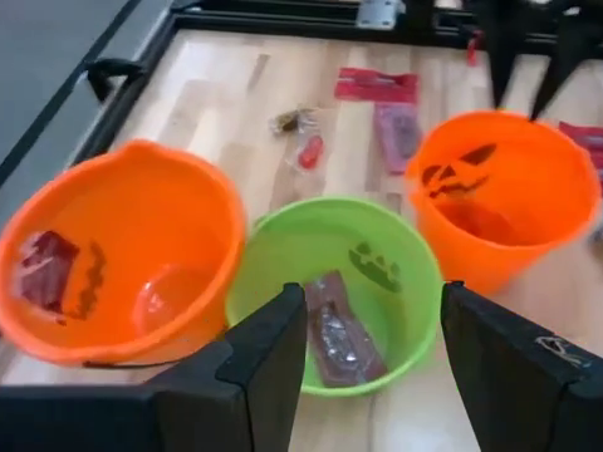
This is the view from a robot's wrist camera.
> Check whether the distance from the camera to pixel <550, 205> exceeds 20 cm. True or false?
True.
> Estimate how far from the lens pixel <73, 136> is.
~179 cm.
> I wonder if pixel <62, 247> is further away from the camera than pixel <148, 286>. True or false?
False.
> By what amount is pixel <421, 172> deeper than pixel <15, 270>?
~6 cm.
> How far back from the lens is pixel <596, 128>?
~48 cm.
> How far from pixel <596, 128> is pixel <550, 205>?
~21 cm.
